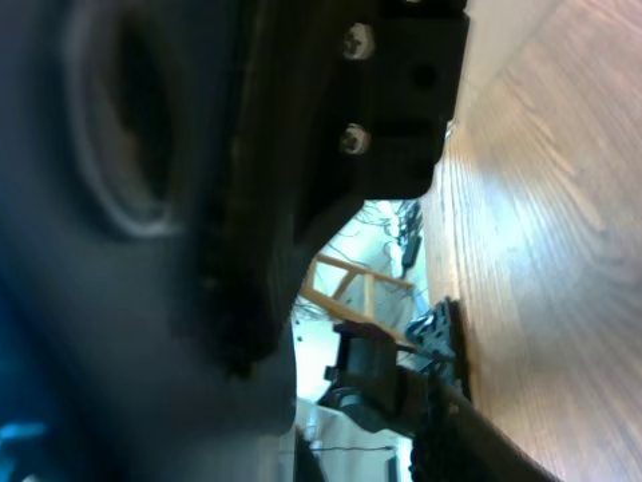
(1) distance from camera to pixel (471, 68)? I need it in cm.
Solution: I'd say 79.5 cm.
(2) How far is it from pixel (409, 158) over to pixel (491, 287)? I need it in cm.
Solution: Roughly 46.2 cm in a straight line.
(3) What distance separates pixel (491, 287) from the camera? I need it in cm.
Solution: About 52.3 cm.
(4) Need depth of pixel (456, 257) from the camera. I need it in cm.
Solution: It's 62.5 cm away.
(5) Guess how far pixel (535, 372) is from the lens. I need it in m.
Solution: About 0.404 m from the camera.
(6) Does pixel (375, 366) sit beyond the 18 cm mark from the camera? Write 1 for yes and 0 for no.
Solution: 1
